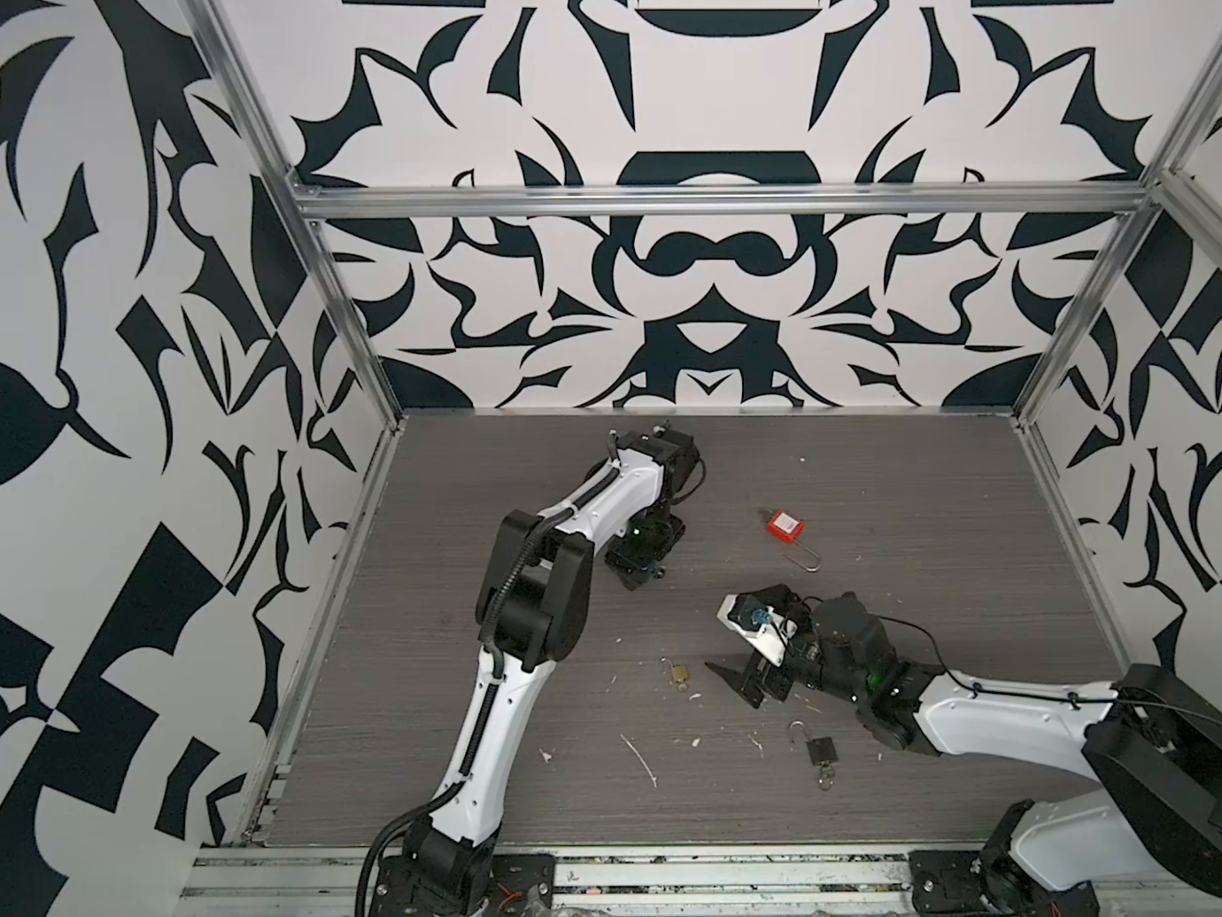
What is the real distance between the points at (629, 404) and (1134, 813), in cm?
98.8
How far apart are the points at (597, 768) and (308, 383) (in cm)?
71.8
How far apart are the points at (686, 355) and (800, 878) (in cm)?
81.0
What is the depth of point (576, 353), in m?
1.18
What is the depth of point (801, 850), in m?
0.79
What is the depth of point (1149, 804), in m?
0.45
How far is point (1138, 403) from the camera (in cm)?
99.5
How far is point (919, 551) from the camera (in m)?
1.06
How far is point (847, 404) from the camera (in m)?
1.29
